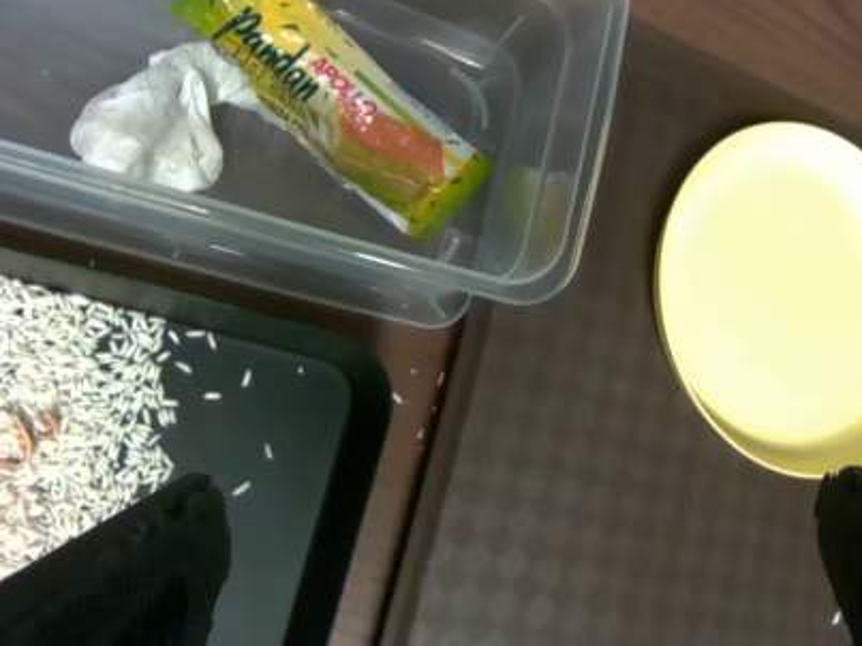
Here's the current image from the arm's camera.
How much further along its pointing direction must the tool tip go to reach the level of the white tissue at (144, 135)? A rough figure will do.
~7 in

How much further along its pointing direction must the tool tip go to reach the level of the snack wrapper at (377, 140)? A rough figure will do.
~9 in

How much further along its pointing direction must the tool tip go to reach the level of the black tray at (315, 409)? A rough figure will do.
~6 in

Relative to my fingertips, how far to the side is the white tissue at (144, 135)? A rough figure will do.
5 in left

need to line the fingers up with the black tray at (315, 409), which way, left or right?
left

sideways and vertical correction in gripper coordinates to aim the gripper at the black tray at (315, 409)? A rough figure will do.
3 in left, 4 in down

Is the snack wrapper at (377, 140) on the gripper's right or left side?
left

